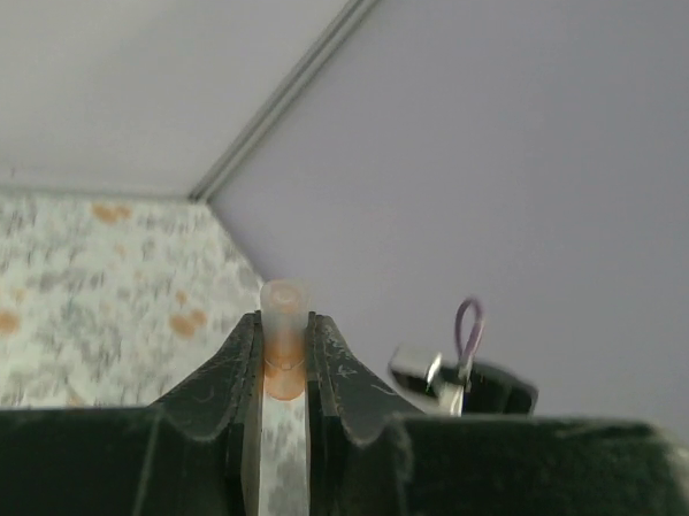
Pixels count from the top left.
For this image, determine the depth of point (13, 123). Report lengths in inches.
20.8 inches
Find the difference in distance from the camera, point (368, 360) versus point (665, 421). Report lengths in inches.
6.0 inches
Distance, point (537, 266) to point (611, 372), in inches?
6.8 inches
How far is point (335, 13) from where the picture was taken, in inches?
30.8 inches
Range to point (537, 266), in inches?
28.7 inches
